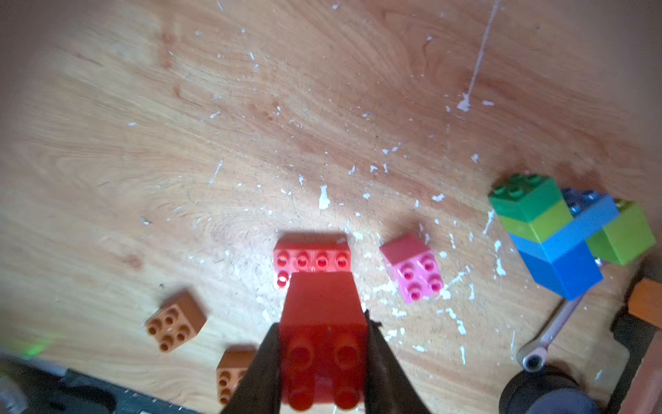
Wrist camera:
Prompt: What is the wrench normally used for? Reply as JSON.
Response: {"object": "wrench", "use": "turning nuts and bolts"}

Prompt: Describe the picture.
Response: A gripper holds a red toy brick over a scuffed wooden surface with other colourful bricks and a wrench nearby.

Prompt: From where the camera stands, is the wrench near (551, 333) or the point near (312, 254) closer?
Response: the point near (312, 254)

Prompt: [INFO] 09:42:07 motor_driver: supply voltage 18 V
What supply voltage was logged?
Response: The logged supply voltage was 18 V.

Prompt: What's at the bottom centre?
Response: A red toy brick

